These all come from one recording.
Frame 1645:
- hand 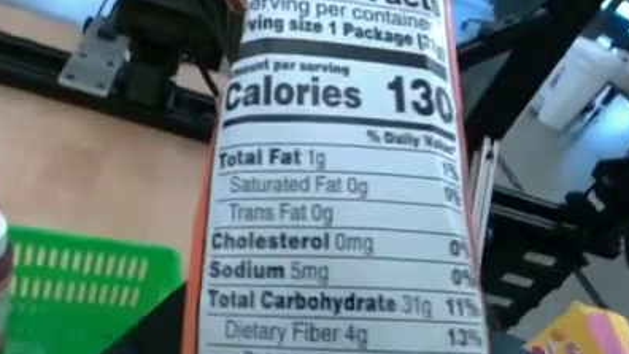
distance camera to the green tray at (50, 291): 30 cm
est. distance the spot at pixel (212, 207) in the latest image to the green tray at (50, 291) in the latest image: 28 cm
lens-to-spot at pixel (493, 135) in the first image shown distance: 60 cm
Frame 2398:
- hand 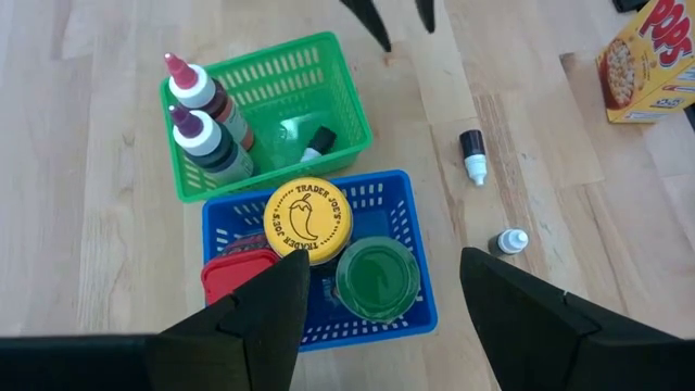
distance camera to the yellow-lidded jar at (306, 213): 20 cm
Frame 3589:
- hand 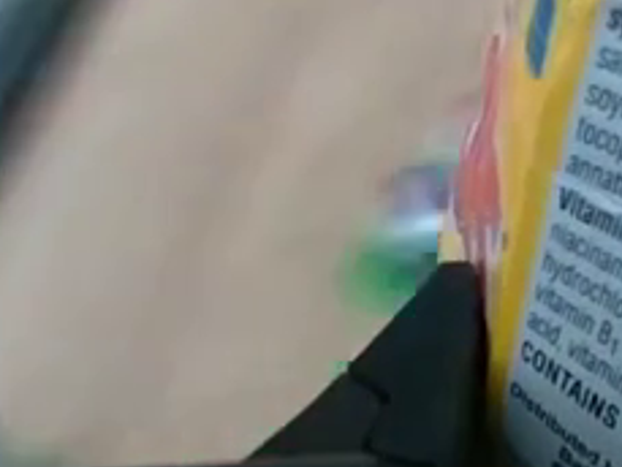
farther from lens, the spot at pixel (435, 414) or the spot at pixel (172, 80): The spot at pixel (172, 80)
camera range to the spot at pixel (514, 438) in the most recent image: 8 cm
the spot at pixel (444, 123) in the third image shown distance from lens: 44 cm
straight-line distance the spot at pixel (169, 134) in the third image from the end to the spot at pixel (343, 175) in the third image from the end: 48 cm
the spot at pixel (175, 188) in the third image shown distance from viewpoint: 49 cm
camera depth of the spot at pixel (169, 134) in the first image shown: 52 cm
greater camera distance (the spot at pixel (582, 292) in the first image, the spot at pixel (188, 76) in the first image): The spot at pixel (582, 292) in the first image
